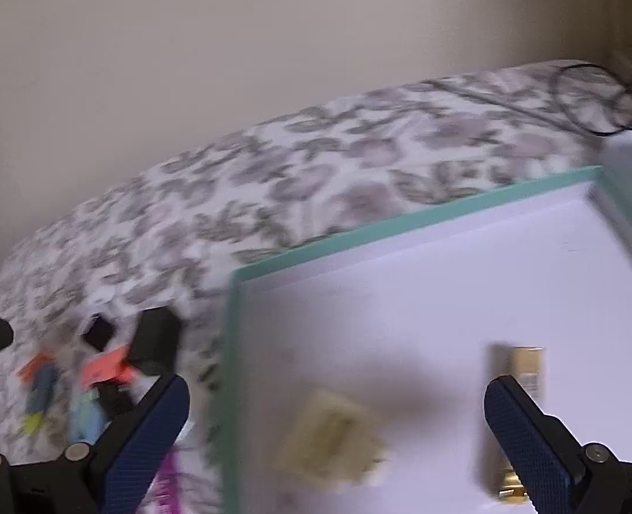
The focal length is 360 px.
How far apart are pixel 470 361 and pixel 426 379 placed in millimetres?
28

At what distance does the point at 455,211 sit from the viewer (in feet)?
0.745

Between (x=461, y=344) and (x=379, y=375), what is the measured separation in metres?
0.052

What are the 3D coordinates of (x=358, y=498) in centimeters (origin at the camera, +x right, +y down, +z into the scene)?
(2.2, 13.0, 16.0)

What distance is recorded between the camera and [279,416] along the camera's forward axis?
207mm

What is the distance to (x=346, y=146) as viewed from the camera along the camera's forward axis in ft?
1.167

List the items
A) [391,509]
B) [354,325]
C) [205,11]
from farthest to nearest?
[205,11], [354,325], [391,509]

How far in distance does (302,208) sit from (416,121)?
154 mm

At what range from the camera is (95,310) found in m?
0.347

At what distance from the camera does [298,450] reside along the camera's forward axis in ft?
0.535

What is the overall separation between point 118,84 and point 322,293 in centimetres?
45.3

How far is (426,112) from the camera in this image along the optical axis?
34.9 centimetres

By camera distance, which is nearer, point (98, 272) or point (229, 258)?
point (229, 258)

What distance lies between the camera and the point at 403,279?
23.5 cm

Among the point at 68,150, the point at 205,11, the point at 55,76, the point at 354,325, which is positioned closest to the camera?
the point at 354,325

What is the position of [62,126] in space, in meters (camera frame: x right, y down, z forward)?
(-0.445, -0.232, 0.477)

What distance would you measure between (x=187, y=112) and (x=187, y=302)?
0.308 metres

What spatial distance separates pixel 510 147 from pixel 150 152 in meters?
0.507

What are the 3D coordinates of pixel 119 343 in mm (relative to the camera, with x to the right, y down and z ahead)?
(-195, 83, 306)

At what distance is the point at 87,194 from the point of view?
0.585 m

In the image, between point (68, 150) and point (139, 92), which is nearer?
point (139, 92)

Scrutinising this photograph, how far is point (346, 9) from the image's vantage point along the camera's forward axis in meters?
0.360

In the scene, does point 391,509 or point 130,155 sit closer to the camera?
point 391,509
